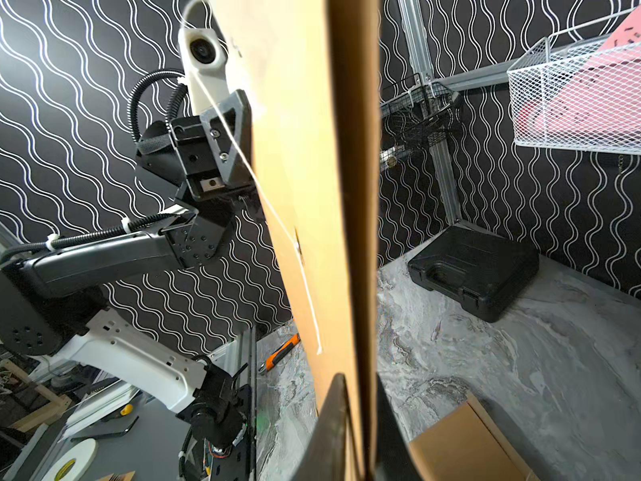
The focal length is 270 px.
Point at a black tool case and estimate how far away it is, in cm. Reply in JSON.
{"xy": [472, 266], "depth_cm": 59.8}
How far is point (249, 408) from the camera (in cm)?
57.9
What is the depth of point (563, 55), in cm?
40.2
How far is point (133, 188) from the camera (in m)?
0.594
